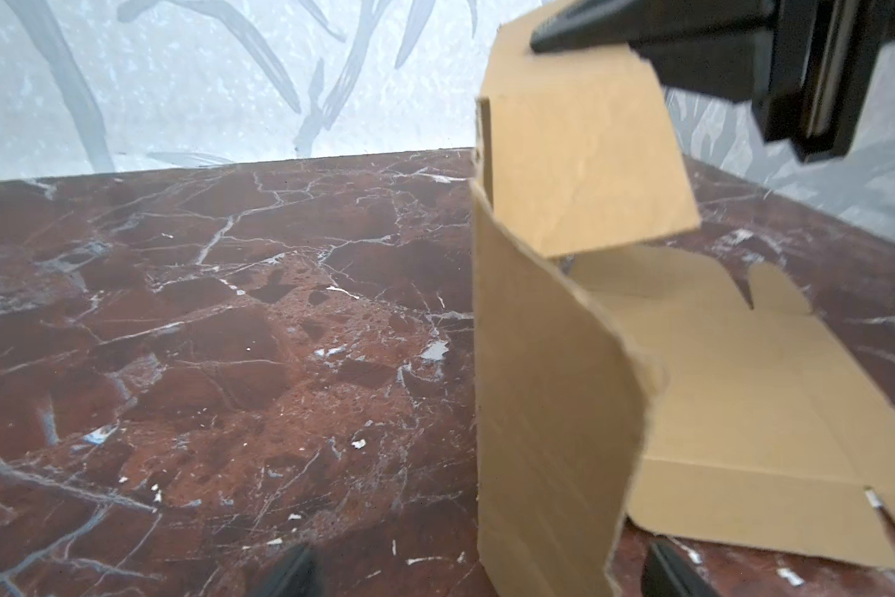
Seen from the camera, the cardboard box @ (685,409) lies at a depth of 10 in.
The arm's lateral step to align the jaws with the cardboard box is 5 in right.
